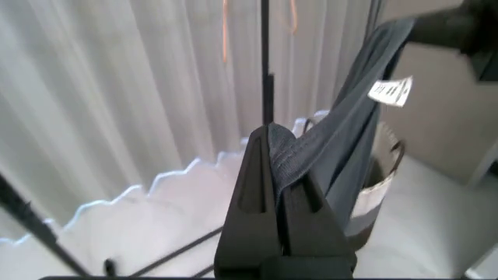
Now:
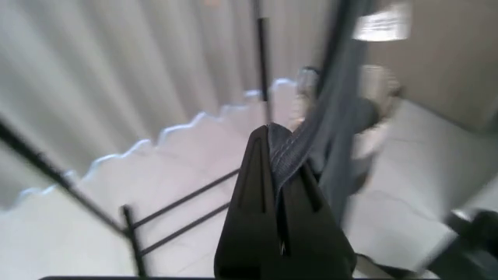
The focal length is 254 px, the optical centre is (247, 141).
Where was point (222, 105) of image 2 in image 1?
[219, 151]
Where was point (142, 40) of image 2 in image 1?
[145, 86]
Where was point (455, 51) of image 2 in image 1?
[443, 108]
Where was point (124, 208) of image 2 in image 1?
[107, 263]
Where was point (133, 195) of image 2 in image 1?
[119, 247]
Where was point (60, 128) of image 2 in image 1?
[47, 172]
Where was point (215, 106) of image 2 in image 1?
[212, 152]
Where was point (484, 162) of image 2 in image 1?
[485, 218]
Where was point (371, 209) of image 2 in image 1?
[378, 268]
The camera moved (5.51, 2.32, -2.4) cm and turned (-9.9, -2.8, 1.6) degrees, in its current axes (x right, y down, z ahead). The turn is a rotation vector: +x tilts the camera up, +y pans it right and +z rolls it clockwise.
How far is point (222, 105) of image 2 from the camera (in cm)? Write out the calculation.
Same point in image 1: (219, 151)
Lens distortion: small
Without the rotation = (219, 151) rotated by (9.9, 2.8, -1.6) degrees = (231, 108)
Disparity in x = 231 - 222 = 9 px, too small to triangulate
Depth by eye ≈ 159.9 cm
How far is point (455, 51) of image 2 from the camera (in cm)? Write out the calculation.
Same point in image 1: (443, 108)
Lens distortion: small
Without the rotation = (443, 108) rotated by (9.9, 2.8, -1.6) degrees = (471, 53)
Disparity in x = 471 - 455 = 16 px
Pixels from centre = 471 - 247 = 224 px
Depth = (focal length · move right - pixels from centre · move ahead) / disparity = (254 · 5.51 - 224 · (-2.4)) / 16 = (1399.54 - (-537.6)) / 16 = 1937.14 / 16 = 121.1 cm
